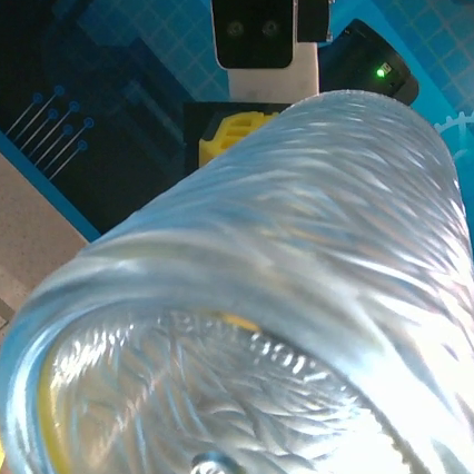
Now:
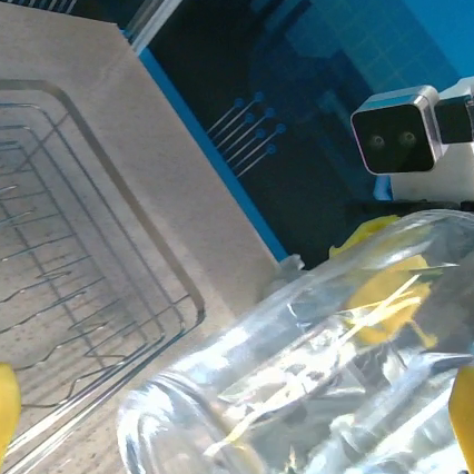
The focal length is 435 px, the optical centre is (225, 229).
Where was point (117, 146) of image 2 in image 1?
out of view
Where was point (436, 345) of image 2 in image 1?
moved
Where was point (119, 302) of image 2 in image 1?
out of view
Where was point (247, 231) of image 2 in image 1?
[71, 236]
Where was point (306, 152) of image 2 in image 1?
[120, 145]
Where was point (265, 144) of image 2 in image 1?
[75, 140]
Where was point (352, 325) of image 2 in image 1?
moved
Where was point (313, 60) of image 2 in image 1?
[111, 49]
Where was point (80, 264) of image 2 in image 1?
out of view
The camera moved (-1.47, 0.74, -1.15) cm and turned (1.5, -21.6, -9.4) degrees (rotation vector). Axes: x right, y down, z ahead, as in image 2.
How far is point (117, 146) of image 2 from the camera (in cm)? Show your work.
Match in image 1: out of view, so can't triangulate
Estimated depth ≈ 66.1 cm
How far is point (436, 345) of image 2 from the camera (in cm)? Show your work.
Match in image 1: it moved, so can't triangulate
Estimated depth ≈ 14.3 cm
